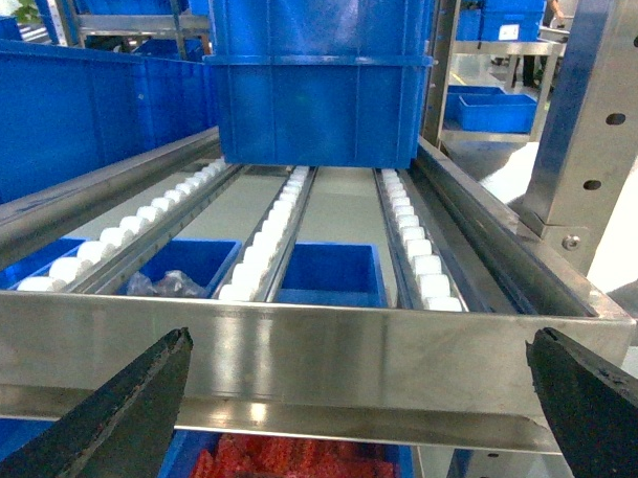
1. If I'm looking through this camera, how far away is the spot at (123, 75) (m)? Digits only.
0.65
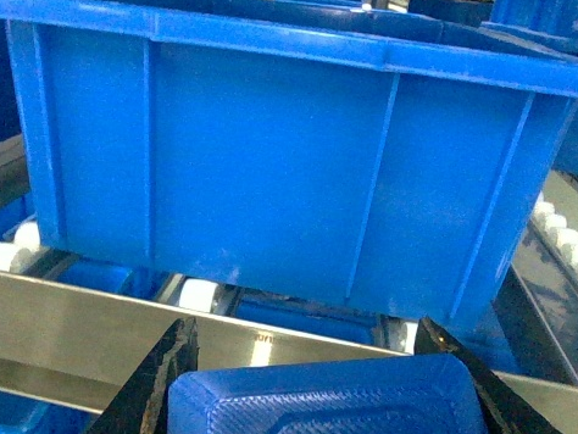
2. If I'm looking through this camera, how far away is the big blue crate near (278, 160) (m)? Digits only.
0.28
